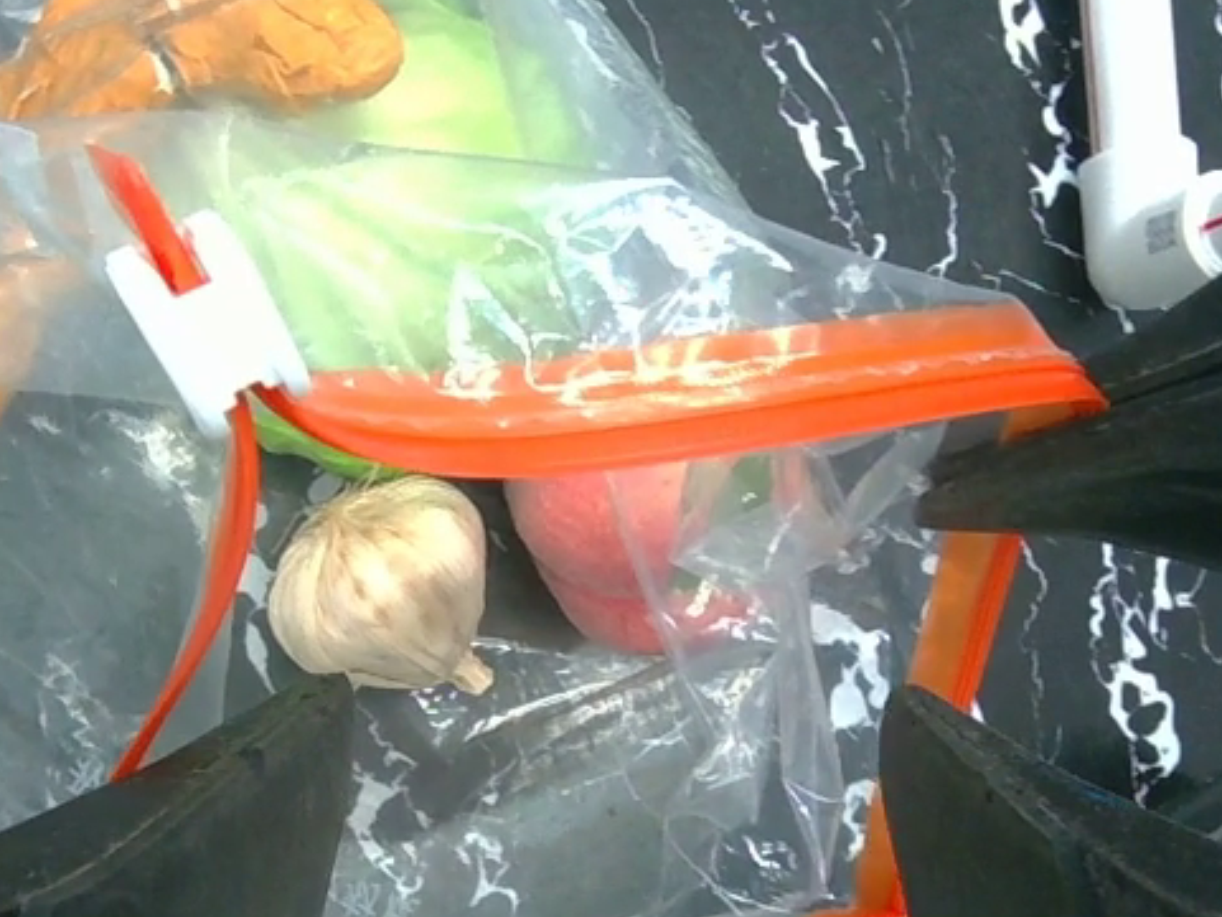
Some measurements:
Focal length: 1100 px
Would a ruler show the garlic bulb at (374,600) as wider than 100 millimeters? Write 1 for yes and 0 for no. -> 0
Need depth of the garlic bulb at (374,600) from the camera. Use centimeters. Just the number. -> 20.9
